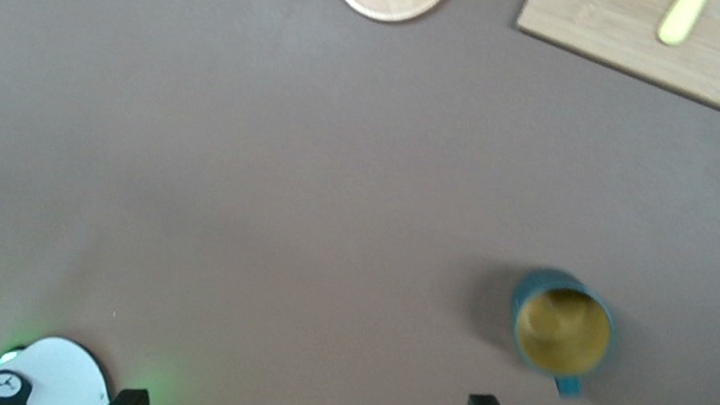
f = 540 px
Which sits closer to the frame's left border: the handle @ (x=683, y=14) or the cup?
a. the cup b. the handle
a
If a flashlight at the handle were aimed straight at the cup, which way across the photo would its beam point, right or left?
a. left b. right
a
